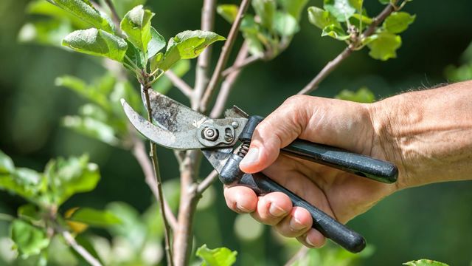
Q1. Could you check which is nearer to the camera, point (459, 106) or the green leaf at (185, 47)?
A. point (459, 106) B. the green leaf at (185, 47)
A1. B

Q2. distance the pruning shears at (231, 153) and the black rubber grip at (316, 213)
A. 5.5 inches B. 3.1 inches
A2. B

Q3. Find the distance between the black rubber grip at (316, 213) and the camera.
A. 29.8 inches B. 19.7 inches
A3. A

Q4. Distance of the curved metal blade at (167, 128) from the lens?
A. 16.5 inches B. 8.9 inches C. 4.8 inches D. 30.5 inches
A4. D

